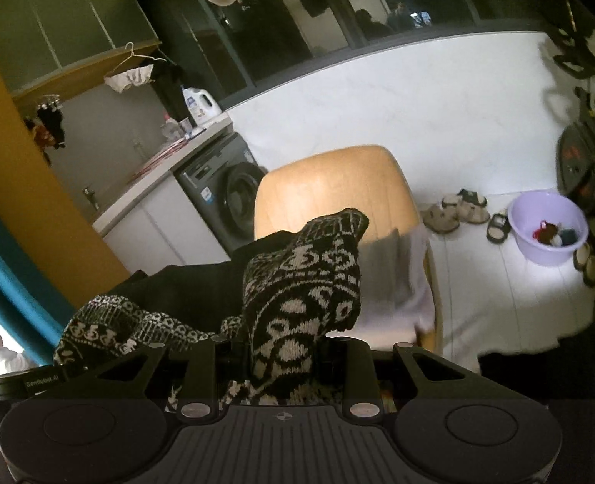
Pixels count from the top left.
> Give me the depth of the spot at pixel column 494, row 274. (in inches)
About 45.0 in
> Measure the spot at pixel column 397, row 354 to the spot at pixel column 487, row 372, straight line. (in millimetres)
About 509 mm
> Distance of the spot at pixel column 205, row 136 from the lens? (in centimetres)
About 141.4 cm
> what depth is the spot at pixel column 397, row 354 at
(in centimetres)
About 8.0 cm
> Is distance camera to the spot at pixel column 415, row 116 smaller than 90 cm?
No
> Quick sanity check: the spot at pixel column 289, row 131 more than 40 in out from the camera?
Yes
